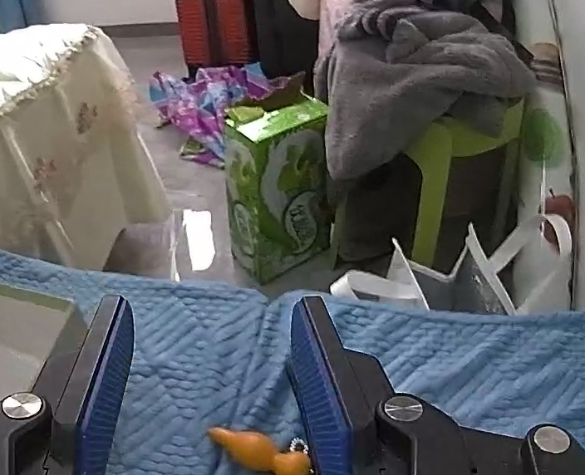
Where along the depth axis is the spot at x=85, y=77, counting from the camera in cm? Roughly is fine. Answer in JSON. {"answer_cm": 81}
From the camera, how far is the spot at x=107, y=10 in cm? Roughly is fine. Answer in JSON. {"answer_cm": 227}
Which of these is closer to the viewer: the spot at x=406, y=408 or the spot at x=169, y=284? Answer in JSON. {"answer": "spot at x=406, y=408"}
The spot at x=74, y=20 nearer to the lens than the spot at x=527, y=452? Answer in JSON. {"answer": false}
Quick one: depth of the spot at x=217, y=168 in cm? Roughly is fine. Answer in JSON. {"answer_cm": 141}
